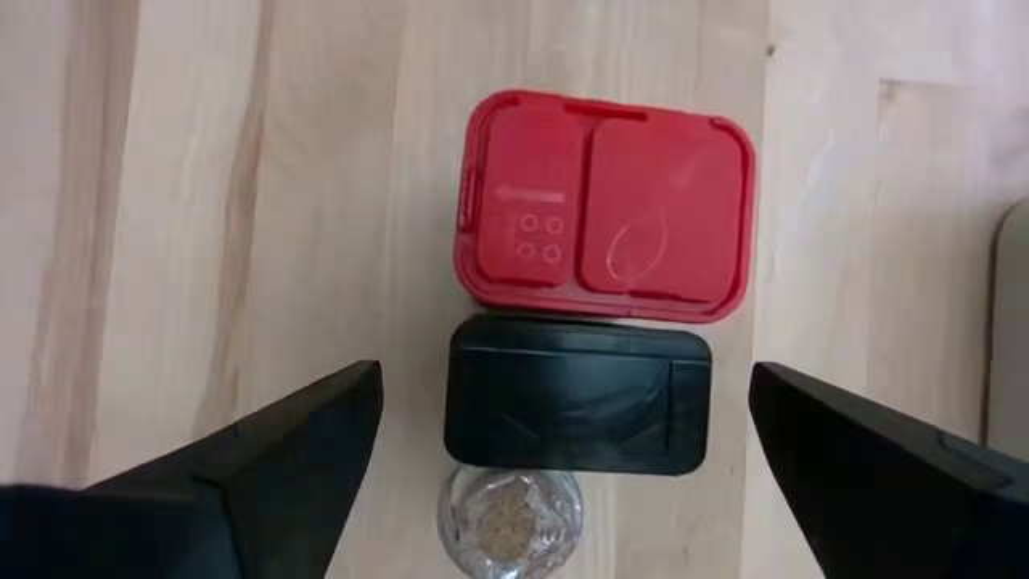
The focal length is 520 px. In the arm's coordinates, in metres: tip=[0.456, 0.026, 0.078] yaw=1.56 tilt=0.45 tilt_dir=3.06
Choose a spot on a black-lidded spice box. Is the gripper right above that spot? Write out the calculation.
Black-lidded spice box: pixel (581, 394)
Spot straight below the gripper: (567, 378)
Offset right in the picture ≈ 0.003 m
Offset up in the picture ≈ -0.003 m
Picture right, in the arm's axes = (cos(yaw), sin(yaw)) = (cos(1.56), sin(1.56)) = (0.011, 1.000)
Picture up, in the arm's axes = (-sin(yaw), cos(yaw)) = (-1.000, 0.011)
Move = offset right × picture right + offset up × picture up = 0.003 × (0.011, 1.000) + (-0.003) × (-1.000, 0.011) = (0.003, 0.003) m
Goal = tip + move = (0.456, 0.026) + (0.003, 0.003) = (0.459, 0.029) m
Distance to move = √(0.003² + 0.003²) = 0.004 m
Lined up (within 0.02 m)? 0.004 < 0.02, so yes
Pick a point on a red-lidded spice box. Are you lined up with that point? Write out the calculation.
Red-lidded spice box: pixel (606, 203)
Spot straight below the gripper: (567, 378)
Offset right in the picture ≈ 0.010 m
Offset up in the picture ≈ 0.038 m
Picture right, in the arm's axes = (cos(yaw), sin(yaw)) = (cos(1.56), sin(1.56)) = (0.011, 1.000)
Picture up, in the arm's axes = (-sin(yaw), cos(yaw)) = (-1.000, 0.011)
Move = offset right × picture right + offset up × picture up = 0.010 × (0.011, 1.000) + 0.038 × (-1.000, 0.011) = (-0.038, 0.010) m
Goal = tip + move = (0.456, 0.026) + (-0.038, 0.010) = (0.418, 0.036) m
Distance to move = √((-0.038)² + 0.010²) = 0.039 m
Lined up (within 0.02 m)? 0.039 ≥ 0.02, so no
